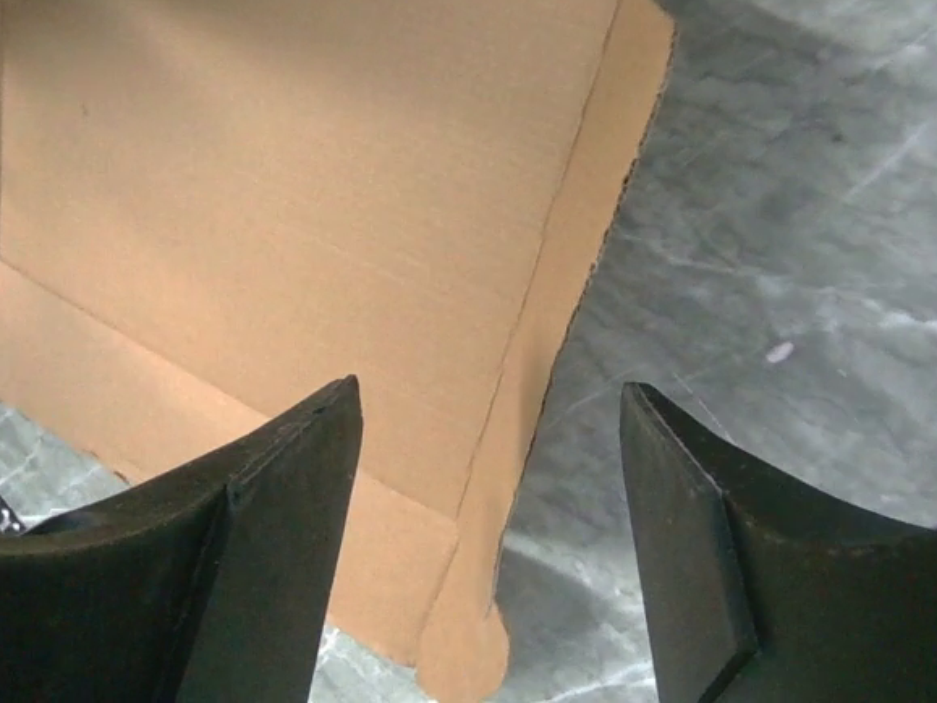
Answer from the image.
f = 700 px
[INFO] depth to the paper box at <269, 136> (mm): 240
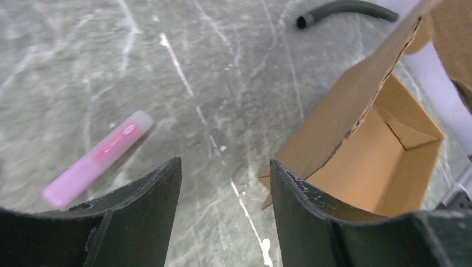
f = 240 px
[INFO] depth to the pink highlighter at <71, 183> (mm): 208
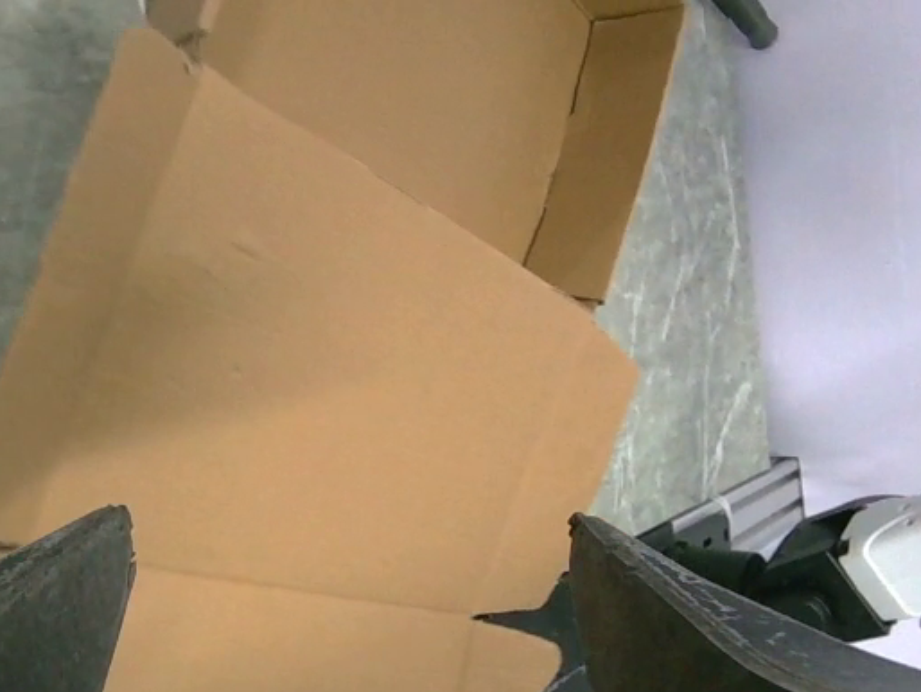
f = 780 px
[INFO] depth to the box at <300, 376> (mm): 299
